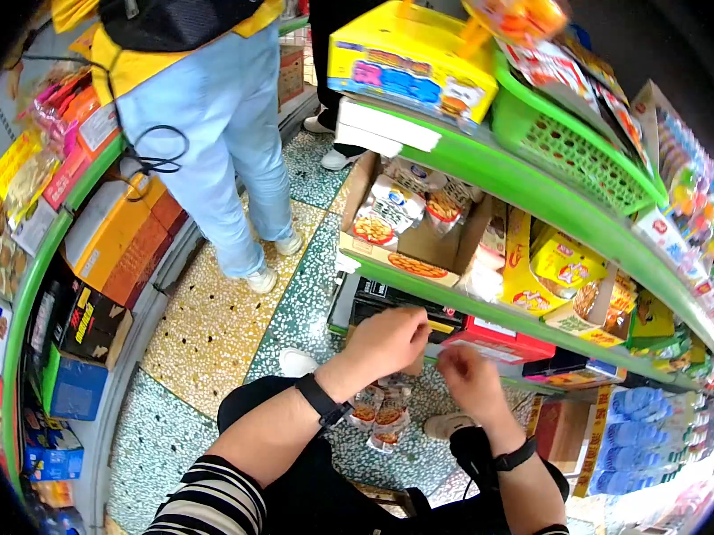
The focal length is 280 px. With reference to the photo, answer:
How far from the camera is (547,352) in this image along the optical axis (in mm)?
509

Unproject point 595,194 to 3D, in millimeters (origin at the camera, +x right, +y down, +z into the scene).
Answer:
(204, -63, 163)

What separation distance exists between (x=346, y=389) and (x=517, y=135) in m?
0.299

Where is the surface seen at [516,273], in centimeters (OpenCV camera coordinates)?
(24.1, 0.9, 36.6)

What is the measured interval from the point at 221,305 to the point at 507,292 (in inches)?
32.50

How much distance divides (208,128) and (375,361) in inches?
16.62

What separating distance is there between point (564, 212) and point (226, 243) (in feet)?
2.127

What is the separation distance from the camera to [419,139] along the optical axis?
0.646 ft

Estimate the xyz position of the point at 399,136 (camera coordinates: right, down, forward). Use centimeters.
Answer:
(3.3, -10.4, 19.8)

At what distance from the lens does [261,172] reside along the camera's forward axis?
1.898 feet

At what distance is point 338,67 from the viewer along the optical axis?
16.7cm

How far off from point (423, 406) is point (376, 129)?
804 millimetres

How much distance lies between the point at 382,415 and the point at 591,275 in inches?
24.51

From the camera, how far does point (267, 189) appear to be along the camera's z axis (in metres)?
0.650

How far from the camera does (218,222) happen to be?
54.2cm

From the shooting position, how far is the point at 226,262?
67.7 centimetres

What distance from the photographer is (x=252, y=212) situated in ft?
2.411

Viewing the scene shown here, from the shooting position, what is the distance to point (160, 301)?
0.757 meters
